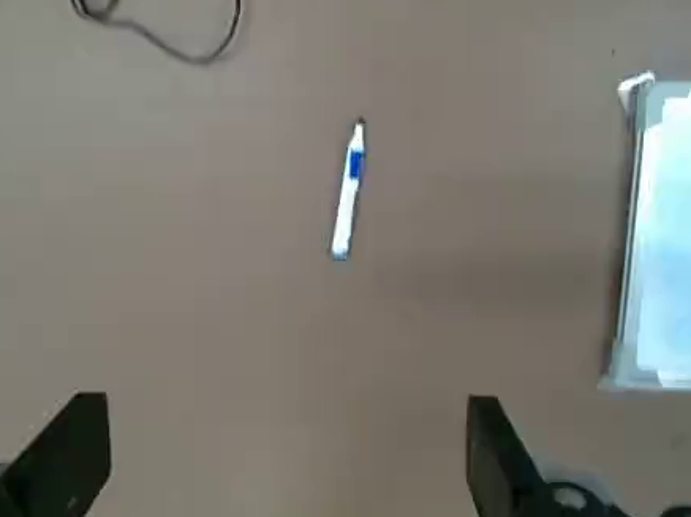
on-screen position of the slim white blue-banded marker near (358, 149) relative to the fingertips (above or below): above
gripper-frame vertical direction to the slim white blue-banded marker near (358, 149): up
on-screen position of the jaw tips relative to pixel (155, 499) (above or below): above
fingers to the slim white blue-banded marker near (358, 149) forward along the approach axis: 43 centimetres
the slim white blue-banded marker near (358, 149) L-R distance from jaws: right by 3 centimetres
